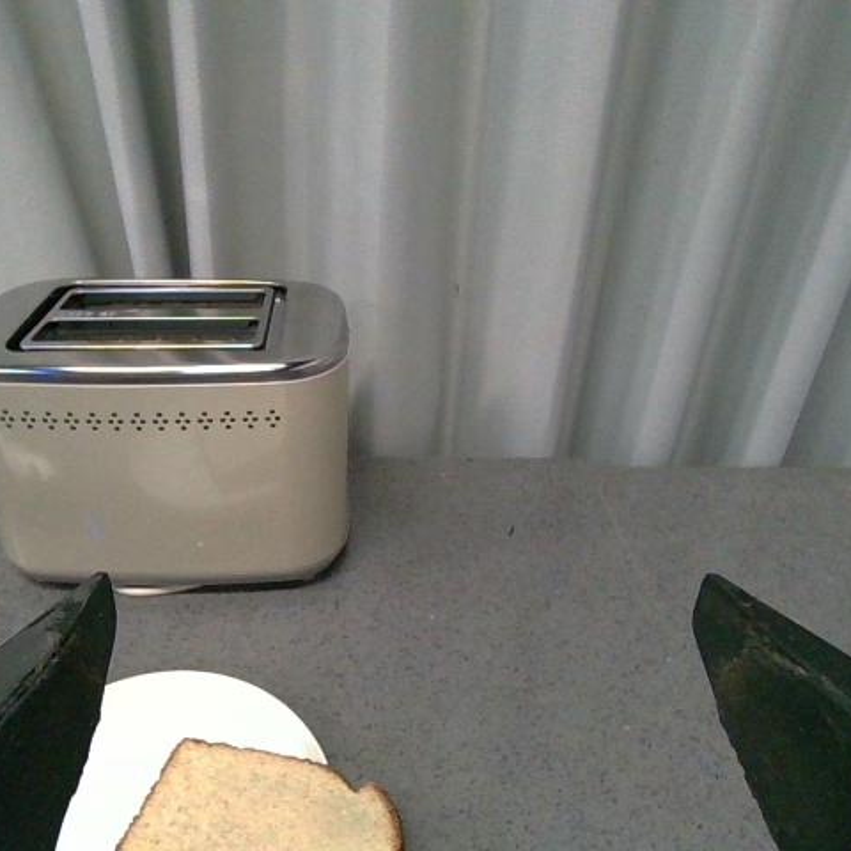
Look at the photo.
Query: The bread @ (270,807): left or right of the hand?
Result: I'd say left.
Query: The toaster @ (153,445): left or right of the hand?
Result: I'd say left.
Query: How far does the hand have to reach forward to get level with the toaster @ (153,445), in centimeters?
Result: Roughly 29.1 cm ahead of the tips.
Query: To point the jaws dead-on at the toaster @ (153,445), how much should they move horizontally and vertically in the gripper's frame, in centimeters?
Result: Move 11.8 cm to the left and 15.1 cm down.
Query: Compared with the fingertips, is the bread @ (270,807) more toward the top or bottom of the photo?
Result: The bread @ (270,807) is closer to the bottom edge than the fingertips.
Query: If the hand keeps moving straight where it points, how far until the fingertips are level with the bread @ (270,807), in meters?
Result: I'd say 0.128 m.
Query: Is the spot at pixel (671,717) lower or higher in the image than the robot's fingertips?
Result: The spot at pixel (671,717) is lower in the image.
